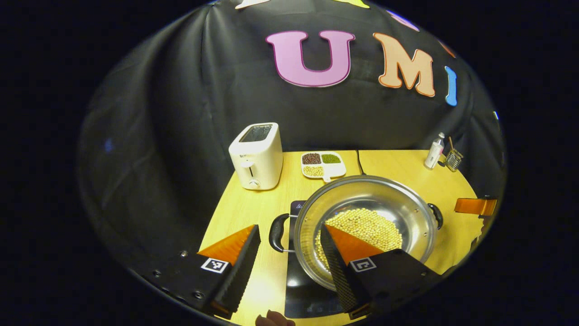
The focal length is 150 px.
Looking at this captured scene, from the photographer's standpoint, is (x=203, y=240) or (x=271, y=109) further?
(x=271, y=109)

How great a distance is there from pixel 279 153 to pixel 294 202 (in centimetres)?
20.7

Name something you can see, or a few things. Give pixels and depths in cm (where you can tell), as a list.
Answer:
- white toaster [255, 156]: 35.3 cm
- black induction cooktop [307, 292]

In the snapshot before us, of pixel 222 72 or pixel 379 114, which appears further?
pixel 379 114

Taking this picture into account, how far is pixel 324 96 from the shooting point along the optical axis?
450mm

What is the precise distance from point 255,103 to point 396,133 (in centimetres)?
61.4

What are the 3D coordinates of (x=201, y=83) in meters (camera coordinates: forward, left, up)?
(0.380, 0.332, 0.350)

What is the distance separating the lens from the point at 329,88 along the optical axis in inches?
16.69

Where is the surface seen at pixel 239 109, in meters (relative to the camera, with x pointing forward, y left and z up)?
(0.510, 0.200, 0.255)

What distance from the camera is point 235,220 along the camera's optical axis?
1.118ft

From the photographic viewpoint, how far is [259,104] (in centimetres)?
50.1

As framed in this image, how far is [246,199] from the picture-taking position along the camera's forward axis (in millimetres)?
405

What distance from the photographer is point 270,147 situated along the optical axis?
0.36m

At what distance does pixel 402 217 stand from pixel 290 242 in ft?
0.83

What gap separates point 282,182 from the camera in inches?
18.00

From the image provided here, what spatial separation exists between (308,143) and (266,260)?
50.6cm

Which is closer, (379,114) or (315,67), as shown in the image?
(315,67)

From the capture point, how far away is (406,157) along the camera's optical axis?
0.51 m
